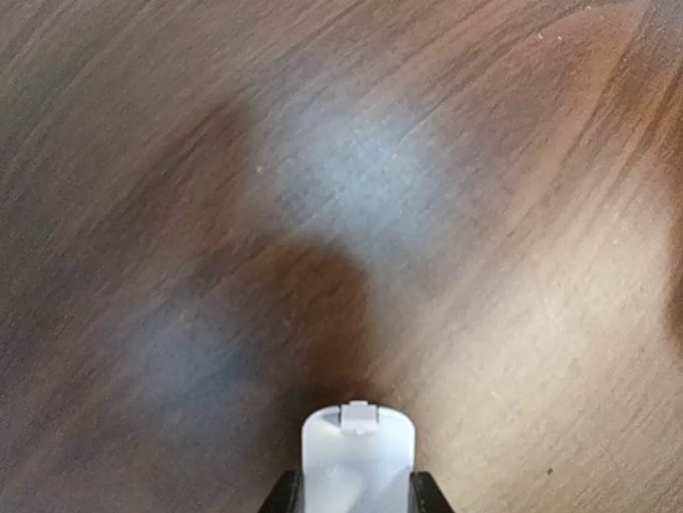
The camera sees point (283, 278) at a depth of 10 cm.
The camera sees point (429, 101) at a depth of 10 cm.
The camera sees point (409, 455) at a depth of 9 cm.
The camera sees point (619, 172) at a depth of 11 cm.
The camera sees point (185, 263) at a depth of 10 cm.
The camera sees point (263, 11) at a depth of 10 cm.
